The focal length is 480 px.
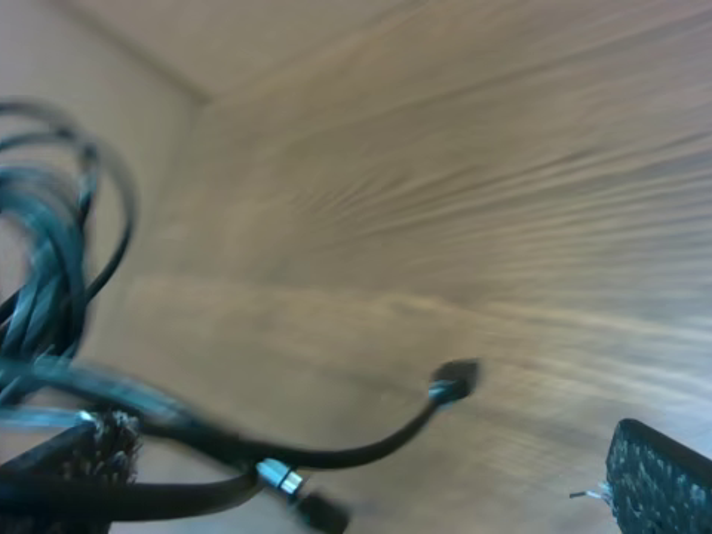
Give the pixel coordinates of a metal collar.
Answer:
(278, 478)

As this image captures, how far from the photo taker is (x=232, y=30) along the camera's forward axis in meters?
0.76

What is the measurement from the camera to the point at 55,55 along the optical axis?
867 millimetres

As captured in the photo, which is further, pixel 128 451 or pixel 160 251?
pixel 160 251

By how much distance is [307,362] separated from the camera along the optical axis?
47.5cm

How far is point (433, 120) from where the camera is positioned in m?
0.47

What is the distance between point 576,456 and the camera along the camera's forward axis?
0.896ft

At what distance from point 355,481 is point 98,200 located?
77.8 centimetres

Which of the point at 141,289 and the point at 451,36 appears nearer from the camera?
the point at 451,36

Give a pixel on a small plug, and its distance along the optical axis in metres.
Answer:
(456, 380), 0.349 metres

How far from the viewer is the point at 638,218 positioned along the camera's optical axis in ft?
0.97

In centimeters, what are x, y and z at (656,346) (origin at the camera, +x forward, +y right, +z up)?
(26.3, 17.0, -4.5)

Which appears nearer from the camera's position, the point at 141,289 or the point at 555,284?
the point at 555,284

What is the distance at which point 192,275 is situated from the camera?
2.431 feet

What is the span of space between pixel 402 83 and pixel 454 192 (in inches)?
7.24

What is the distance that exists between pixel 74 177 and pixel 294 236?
21.90 inches

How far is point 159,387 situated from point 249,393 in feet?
0.74

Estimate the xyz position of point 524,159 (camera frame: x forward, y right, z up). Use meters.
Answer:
(0.377, 0.134, 0.086)

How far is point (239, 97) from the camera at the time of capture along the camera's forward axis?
2.892ft
